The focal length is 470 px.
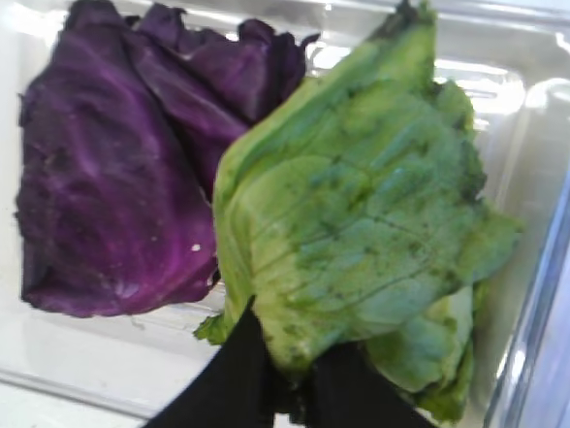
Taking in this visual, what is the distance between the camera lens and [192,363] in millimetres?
205

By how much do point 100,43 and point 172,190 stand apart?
5.0 cm

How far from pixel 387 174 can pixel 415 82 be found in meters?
0.021

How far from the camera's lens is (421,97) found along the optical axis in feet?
0.324

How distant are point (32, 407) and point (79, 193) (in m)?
0.133

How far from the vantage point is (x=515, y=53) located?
15.8 cm

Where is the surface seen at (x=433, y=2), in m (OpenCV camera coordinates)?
(0.050, -0.071, 0.157)

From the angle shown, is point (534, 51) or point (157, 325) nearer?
point (534, 51)

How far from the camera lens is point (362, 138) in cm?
9.5

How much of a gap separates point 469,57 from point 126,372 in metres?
0.188

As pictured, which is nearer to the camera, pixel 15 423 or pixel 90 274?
pixel 90 274

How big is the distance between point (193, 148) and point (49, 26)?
0.090 m

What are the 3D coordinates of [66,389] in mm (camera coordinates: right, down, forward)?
(-99, 80, 220)

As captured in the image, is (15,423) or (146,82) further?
(15,423)

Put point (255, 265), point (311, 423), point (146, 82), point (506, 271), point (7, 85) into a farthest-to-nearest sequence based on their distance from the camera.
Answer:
point (7, 85) → point (506, 271) → point (146, 82) → point (255, 265) → point (311, 423)

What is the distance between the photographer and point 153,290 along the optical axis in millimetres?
161

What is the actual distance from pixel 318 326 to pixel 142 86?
0.095 metres

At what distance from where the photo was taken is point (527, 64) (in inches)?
6.22

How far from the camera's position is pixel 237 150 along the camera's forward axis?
0.099m

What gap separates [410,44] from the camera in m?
0.098

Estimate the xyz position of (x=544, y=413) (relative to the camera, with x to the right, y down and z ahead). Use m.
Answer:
(0.099, 0.076, 0.184)

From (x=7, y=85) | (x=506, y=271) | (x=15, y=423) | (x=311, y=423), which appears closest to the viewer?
(x=311, y=423)

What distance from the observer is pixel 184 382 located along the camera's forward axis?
208mm
